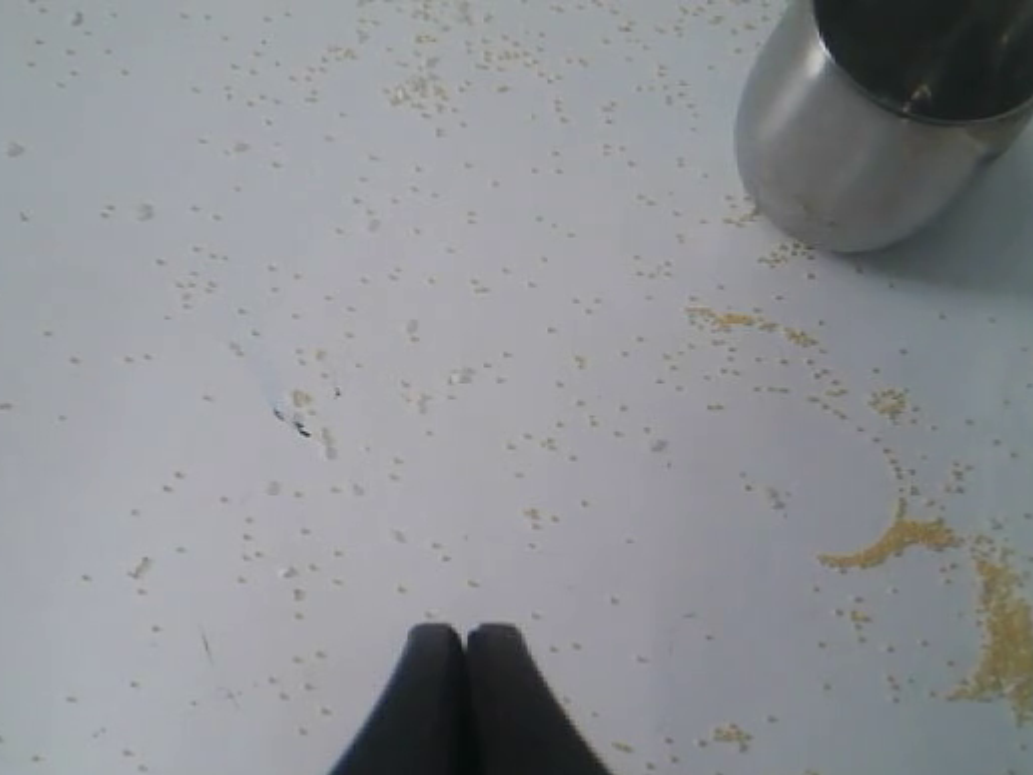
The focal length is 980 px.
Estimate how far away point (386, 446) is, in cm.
29.3
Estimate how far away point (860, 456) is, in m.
0.294
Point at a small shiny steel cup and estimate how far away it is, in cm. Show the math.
Pixel: (880, 104)
Endpoints: (738, 125), (1024, 125)
Size in pixels = 1024 - 738 = 286 px
Real size: about 7.6 cm
Depth = focal length * real size / size in pixels = 980 * 7.6 / 286 = 26.0 cm
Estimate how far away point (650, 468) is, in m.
0.292
